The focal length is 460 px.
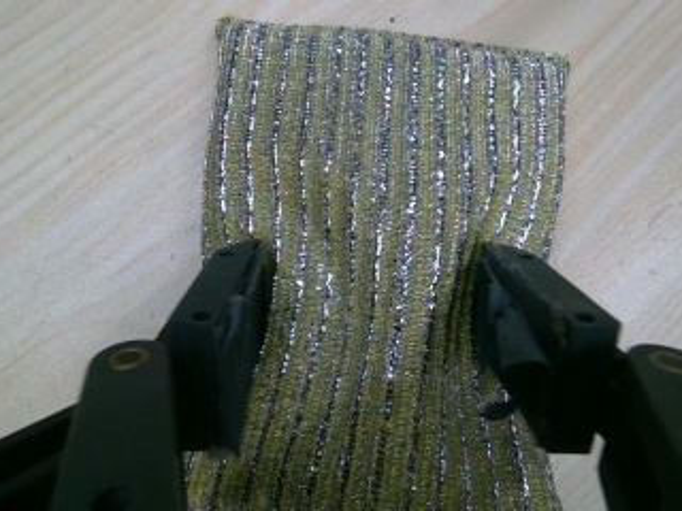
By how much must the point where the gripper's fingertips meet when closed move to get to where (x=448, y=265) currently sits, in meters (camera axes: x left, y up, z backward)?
(-0.015, 0.006, 0.014)

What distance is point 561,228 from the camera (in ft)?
0.389

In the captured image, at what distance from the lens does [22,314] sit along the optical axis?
0.118 meters

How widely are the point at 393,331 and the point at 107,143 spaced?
0.093 m

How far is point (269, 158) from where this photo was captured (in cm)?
10.4

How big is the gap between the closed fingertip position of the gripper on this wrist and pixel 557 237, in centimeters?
4.7

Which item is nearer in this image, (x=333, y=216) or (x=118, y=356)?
(x=118, y=356)

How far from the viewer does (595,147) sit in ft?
0.417

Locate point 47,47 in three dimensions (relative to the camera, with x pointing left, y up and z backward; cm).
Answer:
(8.4, 5.9, -13.0)

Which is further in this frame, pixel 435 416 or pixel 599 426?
pixel 435 416

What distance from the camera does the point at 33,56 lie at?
12.9 cm

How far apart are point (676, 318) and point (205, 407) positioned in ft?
0.389

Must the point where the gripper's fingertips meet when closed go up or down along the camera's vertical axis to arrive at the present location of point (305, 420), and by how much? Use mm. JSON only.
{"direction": "down", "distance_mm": 26}

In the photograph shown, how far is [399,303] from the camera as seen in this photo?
0.098 metres

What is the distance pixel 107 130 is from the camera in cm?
12.6

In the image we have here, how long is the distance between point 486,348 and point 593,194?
6.2 centimetres

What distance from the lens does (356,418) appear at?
94 mm

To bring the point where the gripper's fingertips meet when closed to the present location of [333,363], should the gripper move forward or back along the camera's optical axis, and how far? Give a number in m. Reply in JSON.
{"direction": "back", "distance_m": 0.018}

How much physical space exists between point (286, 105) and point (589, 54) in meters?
0.089

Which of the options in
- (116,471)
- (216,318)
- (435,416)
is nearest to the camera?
(116,471)

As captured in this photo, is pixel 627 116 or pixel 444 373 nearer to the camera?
pixel 444 373

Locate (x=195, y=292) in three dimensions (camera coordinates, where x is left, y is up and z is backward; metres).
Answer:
(0.025, -0.006, -0.078)

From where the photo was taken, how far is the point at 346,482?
93 mm

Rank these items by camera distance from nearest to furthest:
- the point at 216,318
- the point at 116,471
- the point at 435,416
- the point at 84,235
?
the point at 116,471 < the point at 216,318 < the point at 435,416 < the point at 84,235

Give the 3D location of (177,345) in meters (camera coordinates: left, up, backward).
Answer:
(0.025, -0.014, -0.070)

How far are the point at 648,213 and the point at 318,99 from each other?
93 millimetres

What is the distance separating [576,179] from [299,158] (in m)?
0.075
